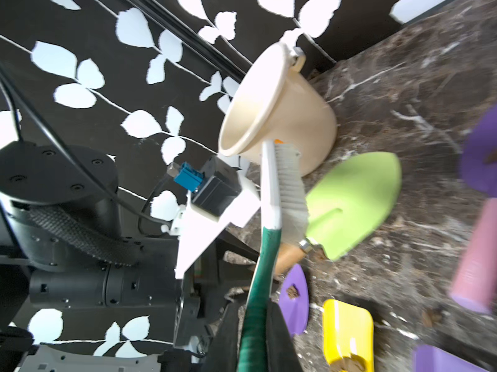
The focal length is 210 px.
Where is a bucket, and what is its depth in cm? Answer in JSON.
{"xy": [277, 109], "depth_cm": 32.8}
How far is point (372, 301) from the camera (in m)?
0.270
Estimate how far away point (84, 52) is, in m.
0.558
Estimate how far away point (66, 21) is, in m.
0.537
